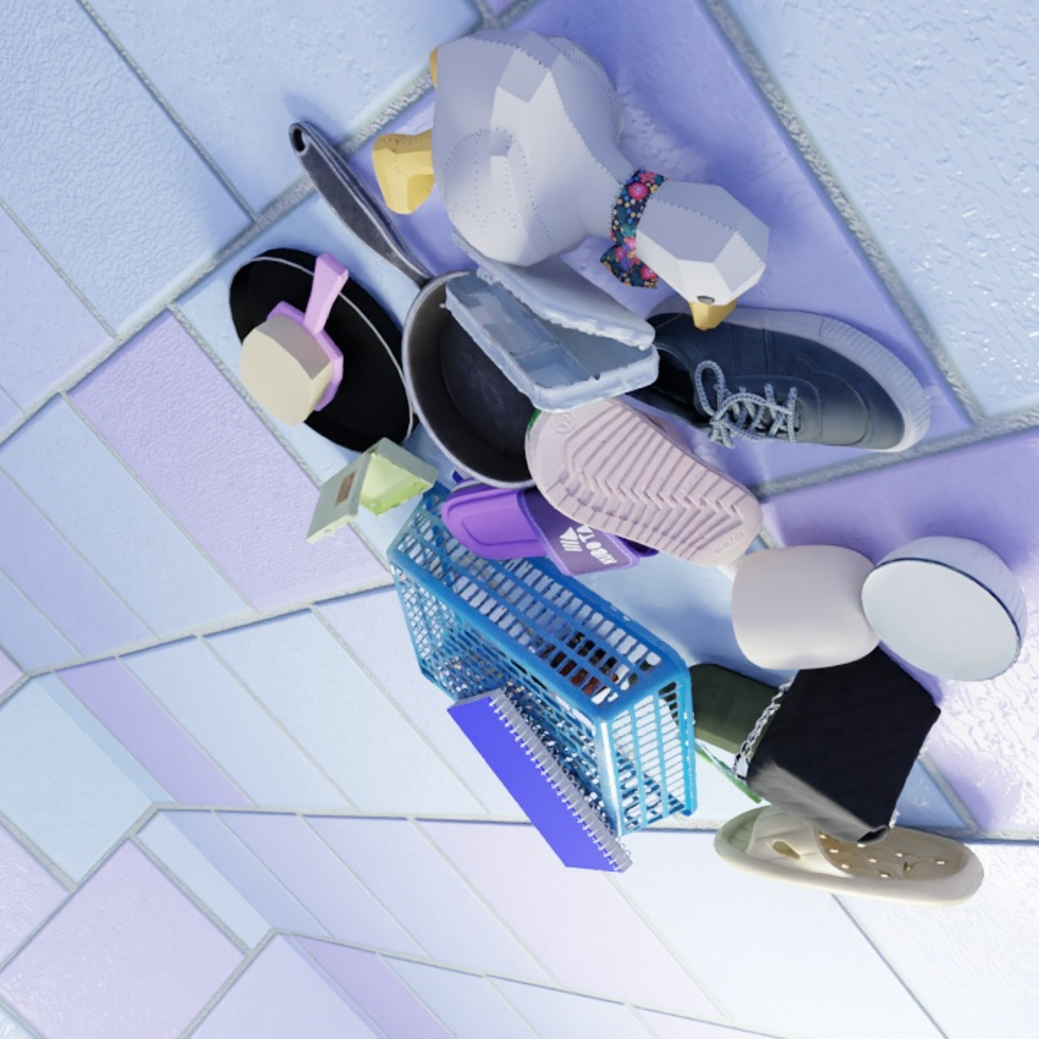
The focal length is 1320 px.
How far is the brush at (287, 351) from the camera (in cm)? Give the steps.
Edges: (348, 274), (245, 388)
Actual span across the line of sight: about 13.9 cm
Span in pixels = sqrt((348 - 245)^2 + (388 - 274)^2) = 154 px
Distance from the camera = focal length * actual span / span in pixels = 1320 * 13.9 / 154 = 119.1 cm
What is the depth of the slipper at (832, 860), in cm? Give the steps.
Edges: (717, 836), (983, 878)
Actual span across the line of sight: about 25.3 cm
Span in pixels = sqrt((983 - 717)^2 + (878 - 836)^2) = 269 px
Distance from the camera = focal length * actual span / span in pixels = 1320 * 25.3 / 269 = 124.1 cm
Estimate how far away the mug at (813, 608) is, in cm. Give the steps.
Edges: (734, 636), (877, 636)
Actual span across the line of sight: about 11.2 cm
Span in pixels = 877 - 734 = 143 px
Distance from the camera = focal length * actual span / span in pixels = 1320 * 11.2 / 143 = 103.4 cm
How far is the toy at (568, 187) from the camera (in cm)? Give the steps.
Edges: (430, 75), (768, 253)
Actual span across the line of sight: about 24.5 cm
Span in pixels = sqrt((768 - 430)^2 + (253 - 75)^2) = 382 px
Distance from the camera = focal length * actual span / span in pixels = 1320 * 24.5 / 382 = 84.7 cm
